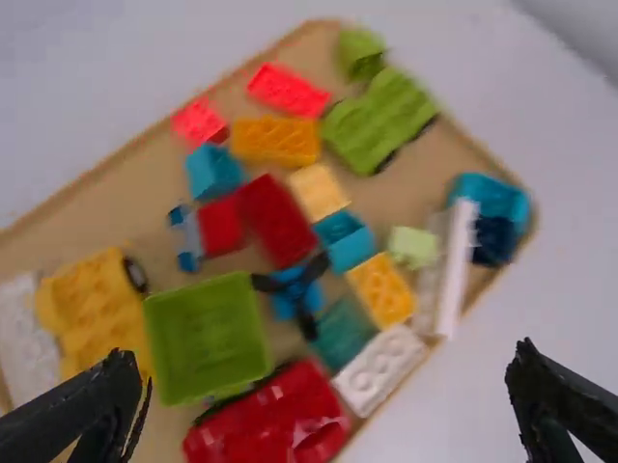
hey which is further back, the yellow-orange block @ (x=381, y=289) or the point at (x=326, y=31)
=> point at (x=326, y=31)
What's the distance from my viewpoint to the white block @ (x=379, y=367) in m?
=> 0.257
depth from camera for the point at (x=537, y=344)
(in m)
=> 0.289
